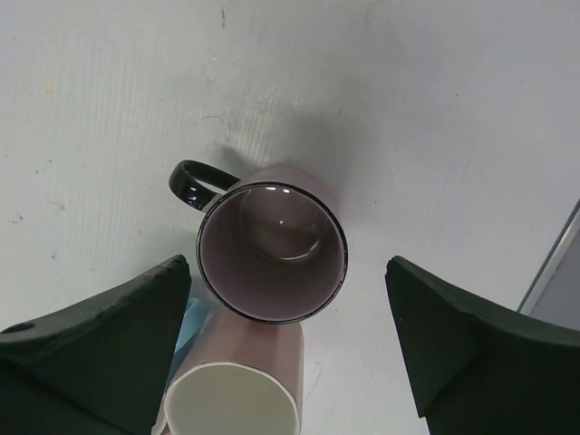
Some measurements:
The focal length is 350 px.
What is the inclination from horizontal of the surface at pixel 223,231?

89°

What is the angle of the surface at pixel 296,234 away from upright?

89°

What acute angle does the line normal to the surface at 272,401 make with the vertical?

7°

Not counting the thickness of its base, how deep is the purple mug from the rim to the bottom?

0.08 metres

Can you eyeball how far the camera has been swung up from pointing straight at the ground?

17°

